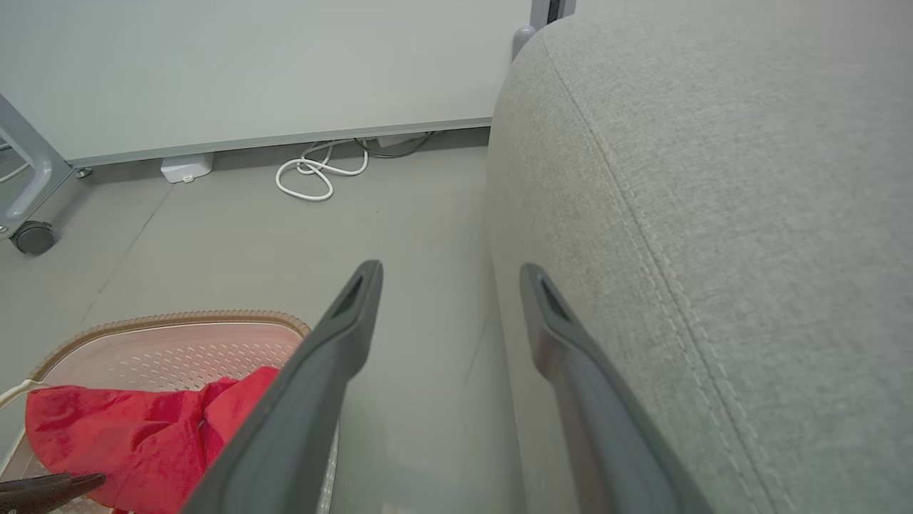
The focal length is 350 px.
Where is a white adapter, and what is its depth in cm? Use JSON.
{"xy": [187, 165], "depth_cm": 72.5}
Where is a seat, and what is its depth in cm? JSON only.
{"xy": [713, 215], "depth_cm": 14.4}
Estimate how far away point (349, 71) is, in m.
0.608
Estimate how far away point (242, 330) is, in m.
0.353
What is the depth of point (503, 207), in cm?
31.7
